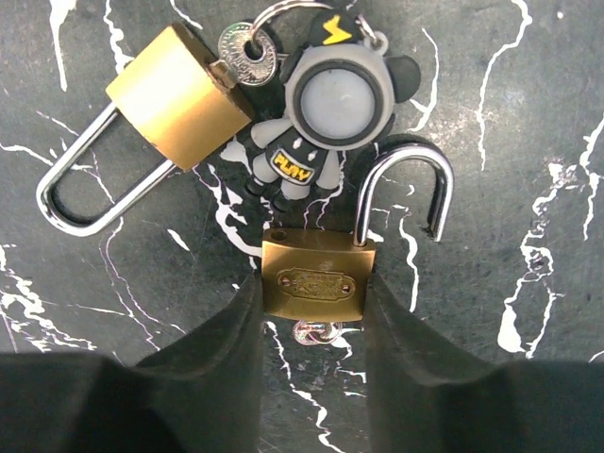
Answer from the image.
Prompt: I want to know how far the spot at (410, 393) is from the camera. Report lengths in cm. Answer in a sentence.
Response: Relative to the camera, the spot at (410, 393) sits at a depth of 6.5 centimetres.

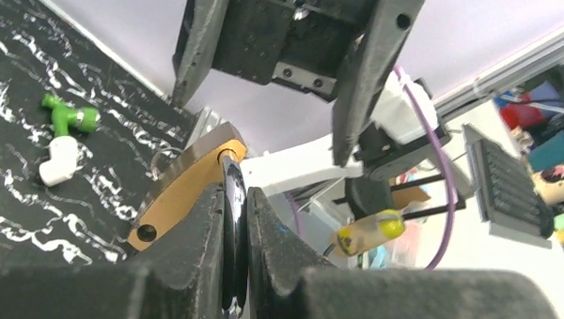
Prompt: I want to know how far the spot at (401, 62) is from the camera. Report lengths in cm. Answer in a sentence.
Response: Relative to the camera, the spot at (401, 62) sits at a depth of 76.7 centimetres.

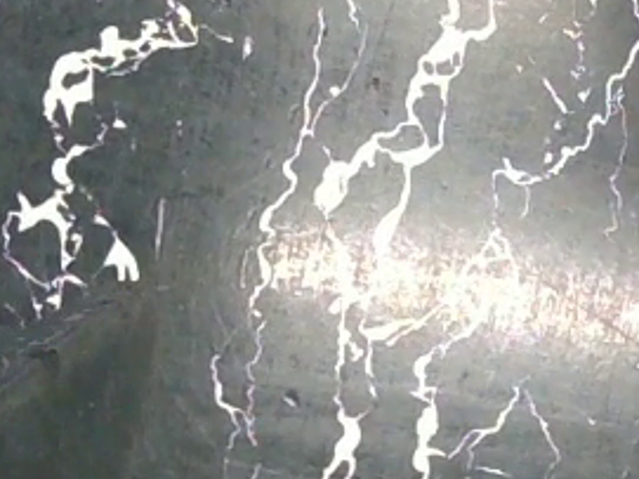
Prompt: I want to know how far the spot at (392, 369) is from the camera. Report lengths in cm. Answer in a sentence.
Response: Relative to the camera, the spot at (392, 369) sits at a depth of 43.2 centimetres.

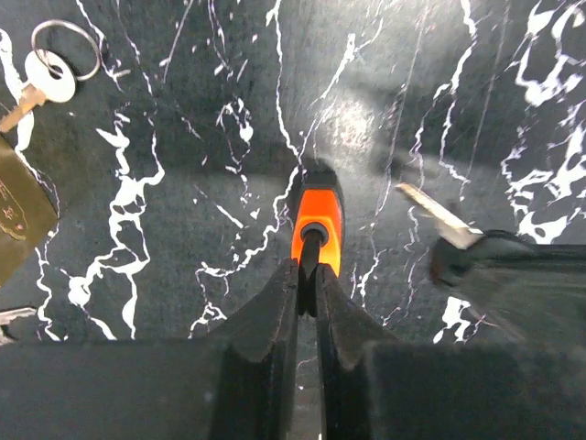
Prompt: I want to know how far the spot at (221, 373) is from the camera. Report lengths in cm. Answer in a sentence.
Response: Relative to the camera, the spot at (221, 373) sits at a depth of 3.6 centimetres.

